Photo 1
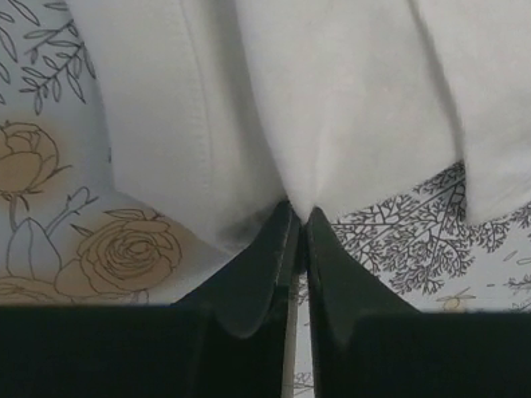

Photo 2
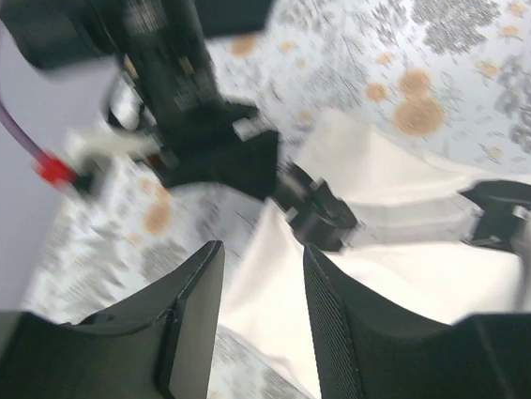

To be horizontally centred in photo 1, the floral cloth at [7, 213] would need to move right.
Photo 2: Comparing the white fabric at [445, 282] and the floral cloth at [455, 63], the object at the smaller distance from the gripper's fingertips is the white fabric.
